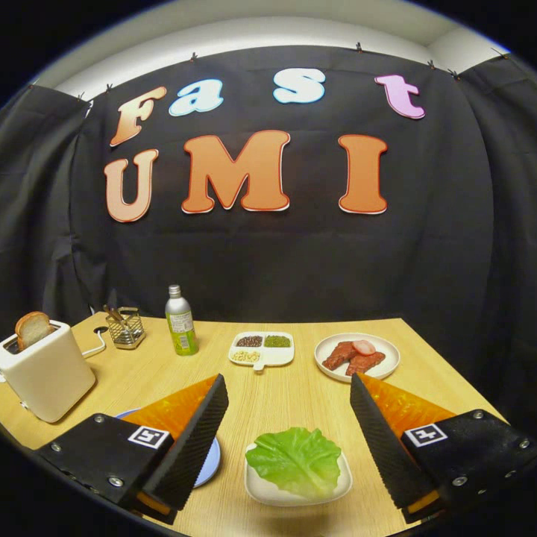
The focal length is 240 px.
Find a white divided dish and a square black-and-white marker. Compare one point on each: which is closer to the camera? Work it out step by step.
White divided dish: pixel (262, 350), depth ≈ 56.1 cm
Square black-and-white marker: pixel (148, 435), depth ≈ 6.1 cm
Compare the depths: 6.1 < 56.1
Closer to the camera: square black-and-white marker
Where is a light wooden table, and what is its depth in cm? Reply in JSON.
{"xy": [284, 391], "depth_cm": 42.4}
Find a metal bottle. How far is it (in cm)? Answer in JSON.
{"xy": [181, 321], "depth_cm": 51.5}
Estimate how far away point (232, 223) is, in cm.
74.9
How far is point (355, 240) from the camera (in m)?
0.737
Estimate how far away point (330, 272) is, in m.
0.773
